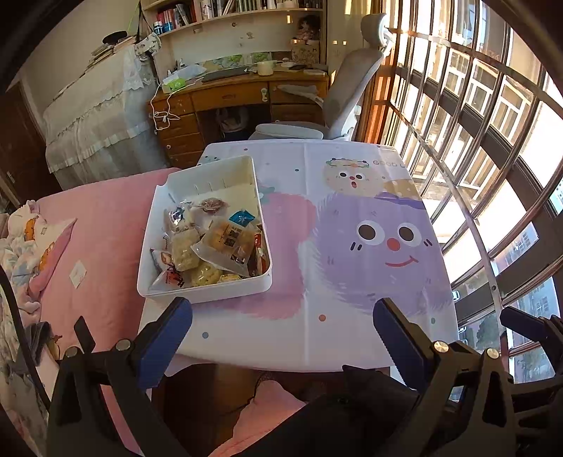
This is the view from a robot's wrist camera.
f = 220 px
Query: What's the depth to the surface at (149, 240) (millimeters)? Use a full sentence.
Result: From the viewpoint of this photo, the surface at (149, 240) is 389 mm away.
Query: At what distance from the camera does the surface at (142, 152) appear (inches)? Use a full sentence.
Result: The surface at (142, 152) appears at a camera distance of 50.8 in.
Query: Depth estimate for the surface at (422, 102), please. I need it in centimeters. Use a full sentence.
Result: From the viewpoint of this photo, the surface at (422, 102) is 54.3 cm away.
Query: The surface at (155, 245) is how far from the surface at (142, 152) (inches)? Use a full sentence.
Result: The segment joining the surface at (142, 152) and the surface at (155, 245) has a length of 52.7 in.
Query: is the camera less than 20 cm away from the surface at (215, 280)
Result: no
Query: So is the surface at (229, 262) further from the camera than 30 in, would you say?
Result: no
